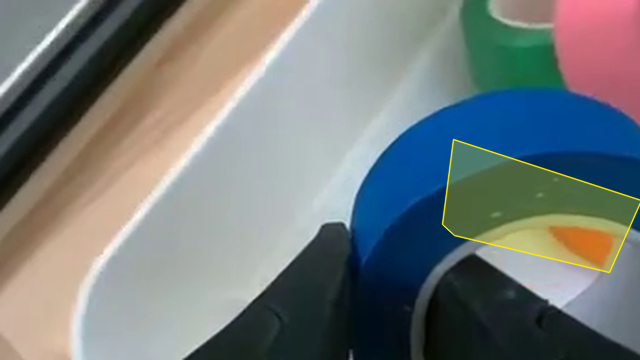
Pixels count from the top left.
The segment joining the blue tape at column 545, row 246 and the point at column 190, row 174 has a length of 12.5 cm.
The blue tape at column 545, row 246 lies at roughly 21.2 cm from the camera.
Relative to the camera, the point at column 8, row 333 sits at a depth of 24.2 cm.
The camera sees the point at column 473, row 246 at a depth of 8.9 cm.
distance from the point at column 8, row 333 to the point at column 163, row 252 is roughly 10.1 cm
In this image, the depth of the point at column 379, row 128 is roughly 23.2 cm.
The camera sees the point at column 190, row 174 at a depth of 18.7 cm.
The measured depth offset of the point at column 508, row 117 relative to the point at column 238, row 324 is 2.5 cm.
